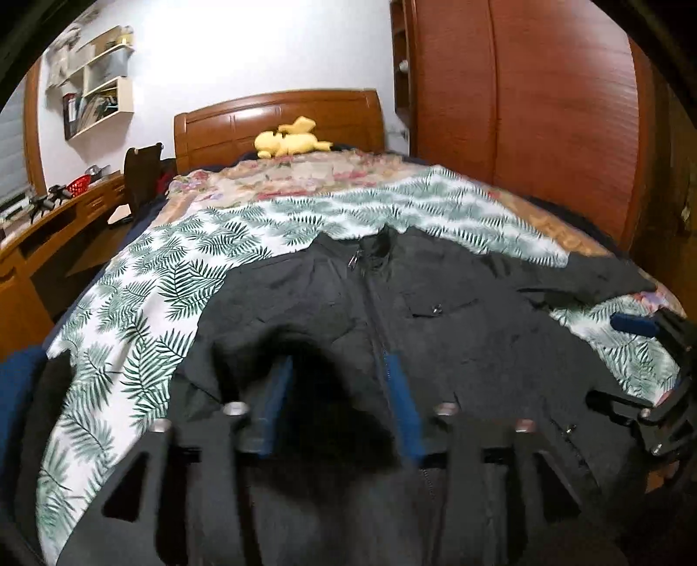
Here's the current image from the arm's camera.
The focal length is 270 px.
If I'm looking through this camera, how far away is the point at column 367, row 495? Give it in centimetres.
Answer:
15.7 centimetres.
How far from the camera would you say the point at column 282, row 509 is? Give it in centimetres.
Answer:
14.6 centimetres.
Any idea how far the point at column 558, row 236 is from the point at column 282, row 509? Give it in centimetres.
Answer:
74.2 centimetres.
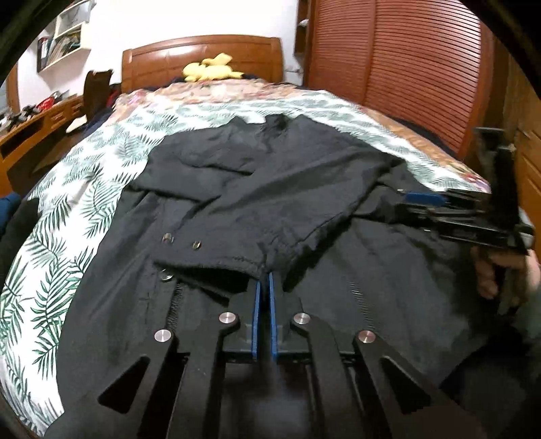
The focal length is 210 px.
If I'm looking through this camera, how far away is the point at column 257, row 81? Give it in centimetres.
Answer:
131.0 centimetres.
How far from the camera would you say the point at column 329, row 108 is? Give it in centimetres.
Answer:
73.3 centimetres.
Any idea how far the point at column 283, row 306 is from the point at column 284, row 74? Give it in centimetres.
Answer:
208.5 centimetres.
